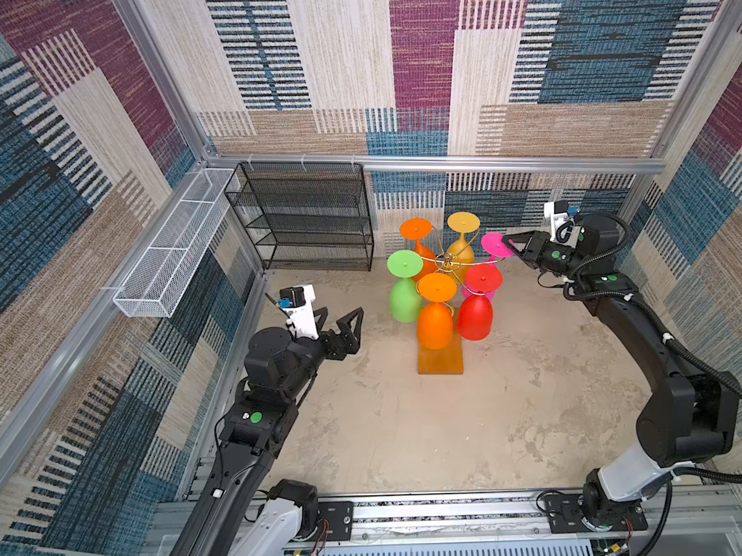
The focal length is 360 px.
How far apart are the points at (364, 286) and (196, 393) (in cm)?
54.3
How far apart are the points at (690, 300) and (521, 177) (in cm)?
53.8
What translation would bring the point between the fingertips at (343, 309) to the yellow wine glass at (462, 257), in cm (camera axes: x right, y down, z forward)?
25.5, -12.3, 19.9
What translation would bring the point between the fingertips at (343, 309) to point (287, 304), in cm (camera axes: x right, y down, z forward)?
-6.2, -1.4, -12.6
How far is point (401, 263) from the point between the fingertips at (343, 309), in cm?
15.5
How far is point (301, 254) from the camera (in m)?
1.248
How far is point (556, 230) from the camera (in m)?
0.728
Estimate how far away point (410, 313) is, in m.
0.824
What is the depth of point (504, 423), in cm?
88.5
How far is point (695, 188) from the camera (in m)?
0.855
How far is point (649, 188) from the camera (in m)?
1.030
